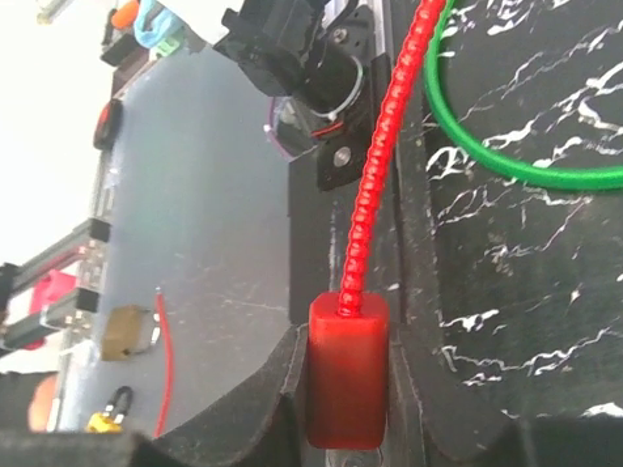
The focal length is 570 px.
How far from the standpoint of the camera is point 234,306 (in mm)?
576

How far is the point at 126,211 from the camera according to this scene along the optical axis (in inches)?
33.08

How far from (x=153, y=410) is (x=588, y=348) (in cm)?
46.4

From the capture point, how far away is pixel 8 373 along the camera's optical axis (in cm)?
98.8

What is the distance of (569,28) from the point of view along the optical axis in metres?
0.404

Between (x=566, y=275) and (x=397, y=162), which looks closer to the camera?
(x=566, y=275)

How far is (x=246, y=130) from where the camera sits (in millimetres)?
678

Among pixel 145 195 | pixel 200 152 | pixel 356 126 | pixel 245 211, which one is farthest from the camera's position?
pixel 145 195

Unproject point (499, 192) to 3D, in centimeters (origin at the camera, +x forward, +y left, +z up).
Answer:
(39.9, -13.5, 2.9)

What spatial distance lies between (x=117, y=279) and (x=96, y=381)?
13.7 cm

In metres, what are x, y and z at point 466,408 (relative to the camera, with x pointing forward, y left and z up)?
(0.089, -0.025, -0.029)

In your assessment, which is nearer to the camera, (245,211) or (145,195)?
(245,211)

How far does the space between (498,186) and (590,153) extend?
0.067m

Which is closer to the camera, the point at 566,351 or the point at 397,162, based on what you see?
the point at 566,351

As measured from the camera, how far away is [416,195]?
455mm

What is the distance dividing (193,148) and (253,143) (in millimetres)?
134

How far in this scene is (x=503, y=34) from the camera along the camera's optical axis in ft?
1.471

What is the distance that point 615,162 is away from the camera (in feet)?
1.127

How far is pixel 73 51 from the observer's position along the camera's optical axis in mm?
1393

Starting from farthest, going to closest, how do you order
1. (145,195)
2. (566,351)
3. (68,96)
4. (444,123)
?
(68,96)
(145,195)
(444,123)
(566,351)

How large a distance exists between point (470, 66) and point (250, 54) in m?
0.178

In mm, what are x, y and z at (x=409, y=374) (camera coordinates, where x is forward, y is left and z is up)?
(105, -19, -27)

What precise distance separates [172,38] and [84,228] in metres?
0.310
